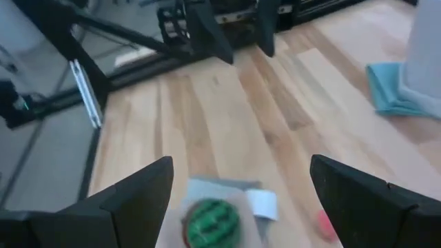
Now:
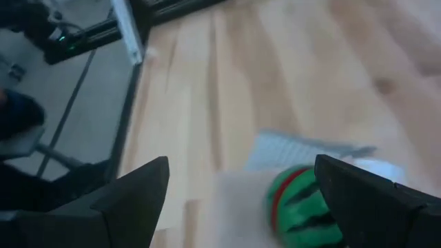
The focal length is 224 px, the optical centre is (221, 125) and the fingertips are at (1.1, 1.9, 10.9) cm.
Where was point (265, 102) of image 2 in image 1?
[196, 155]
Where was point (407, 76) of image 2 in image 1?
[283, 130]
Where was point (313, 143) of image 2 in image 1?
[225, 182]
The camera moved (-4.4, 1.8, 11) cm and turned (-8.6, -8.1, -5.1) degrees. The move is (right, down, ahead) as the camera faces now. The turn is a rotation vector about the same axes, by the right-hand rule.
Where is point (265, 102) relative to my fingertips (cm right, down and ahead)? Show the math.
In image 1: (196, 155)
Lens distortion: small
Without the rotation = (196, 155) rotated by (8.6, 8.1, 5.1) degrees = (227, 120)
Disparity in x = 227 − 265 = -38 px
Pixels from centre = 227 − 221 = 6 px
Depth = (focal length × move right − pixels from centre × move ahead) / disparity = (224 × (-4.4) − 6 × 11) / (-38) = (-985.6 − 66) / (-38) = -1051.6 / (-38) = 27.7 cm
Right of the camera = (x − centre x) × depth / focal length = (265 − 221) × 27.7 / 224 = 5.4 cm
Down from the camera = (y − centre y) × depth / focal length = (102 − 125) × 27.7 / 224 = -2.8 cm
Offset = (right, down, depth) − fingertips = (5.4, -2.8, 27.7) − (1.1, 1.9, 10.9) = (4.3, -4.7, 16.8) cm
Between the fingers? no
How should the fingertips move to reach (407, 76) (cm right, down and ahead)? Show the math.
In image 1: (283, 130)
Lens distortion: small
Without the rotation = (283, 130) rotated by (8.6, 8.1, 5.1) degrees = (320, 103)
Disparity in x = 320 − 407 = -87 px
Pixels from centre = 320 − 221 = 99 px
Depth = (focal length × move right − pixels from centre × move ahead) / disparity = (224 × (-4.4) − 99 × 11) / (-87) = (-985.6 − 1089) / (-87) = -2074.6 / (-87) = 23.8 cm
Right of the camera ≈ 20.0 cm
Down from the camera ≈ -5.4 cm
Offset = (right, down, depth) − fingertips = (20.0, -5.4, 23.8) − (1.1, 1.9, 10.9) = (18.9, -7.3, 12.9) cm
Between the fingers? no
